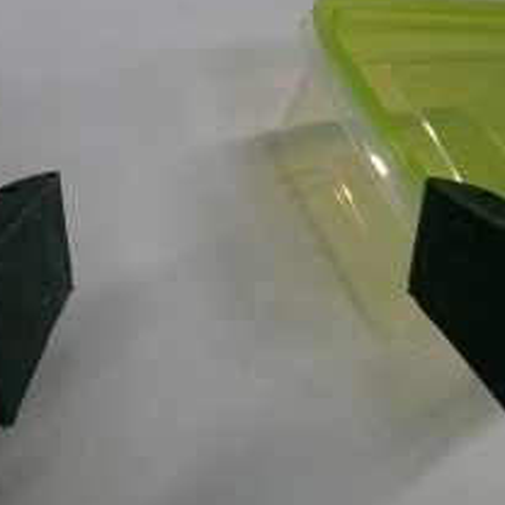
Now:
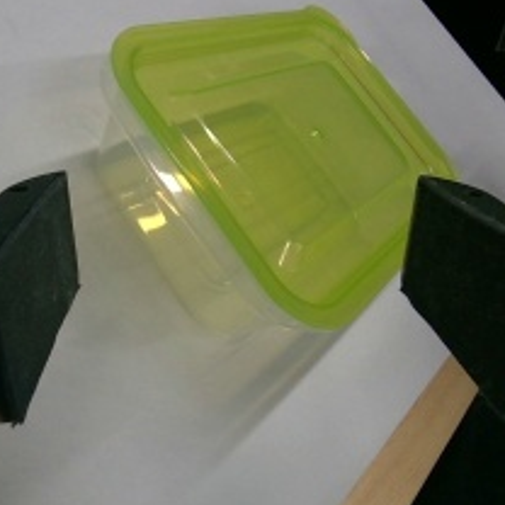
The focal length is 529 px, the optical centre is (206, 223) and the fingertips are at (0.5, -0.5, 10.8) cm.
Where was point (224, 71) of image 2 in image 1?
[434, 53]
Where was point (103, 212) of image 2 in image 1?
[282, 196]
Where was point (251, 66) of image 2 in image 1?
[463, 53]
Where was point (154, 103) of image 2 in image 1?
[356, 71]
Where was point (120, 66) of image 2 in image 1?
[322, 22]
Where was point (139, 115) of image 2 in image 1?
[347, 81]
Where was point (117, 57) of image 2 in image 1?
[319, 13]
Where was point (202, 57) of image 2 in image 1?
[410, 33]
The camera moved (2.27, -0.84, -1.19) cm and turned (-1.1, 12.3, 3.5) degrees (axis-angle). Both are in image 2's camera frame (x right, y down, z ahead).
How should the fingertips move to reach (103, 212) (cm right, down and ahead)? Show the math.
Same point in image 1: (282, 196)
Lens distortion: small
Corrected for the turn = (282, 196) rotated by (1.1, -12.3, -3.5) degrees = (166, 185)
Parallax in x = 166 − 103 = 63 px
Pixels from centre = 166 − 206 = -40 px
Depth = (focal length × move right − pixels from centre × move ahead) ÷ parallax = (529 × 2.27 − (-40) × (-1.19)) ÷ 63 = (1200.83 − 47.6) ÷ 63 = 1153.23 ÷ 63 = 18.3 cm
Right of the camera = (x − centre x) × depth ÷ focal length = (103 − 206) × 18.3 ÷ 529 = -3.6 cm
Down from the camera = (y − centre y) × depth ÷ focal length = (212 − 223) × 18.3 ÷ 529 = -0.4 cm
From the fingertips = (right, down, depth) − fingertips = (-3.6, -0.4, 18.3) − (0.5, -0.5, 10.8) = (-4.1, 0.1, 7.5) cm
Between the fingers? no
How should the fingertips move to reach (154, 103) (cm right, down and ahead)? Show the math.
Same point in image 1: (356, 71)
Lens distortion: small
Corrected for the turn = (356, 71) rotated by (1.1, -12.3, -3.5) degrees = (230, 60)
Parallax in x = 230 − 154 = 76 px
Pixels from centre = 230 − 206 = 24 px
Depth = (focal length × move right − pixels from centre × move ahead) ÷ parallax = (529 × 2.27 − 24 × (-1.19)) ÷ 76 = (1200.83 − (-28.56)) ÷ 76 = 1229.39 ÷ 76 = 16.2 cm
Right of the camera = (x − centre x) × depth ÷ focal length = (154 − 206) × 16.2 ÷ 529 = -1.6 cm
Down from the camera = (y − centre y) × depth ÷ focal length = (103 − 223) × 16.2 ÷ 529 = -3.7 cm
From the fingertips = (right, down, depth) − fingertips = (-1.6, -3.7, 16.2) − (0.5, -0.5, 10.8) = (-2.1, -3.2, 5.4) cm
Between the fingers? no
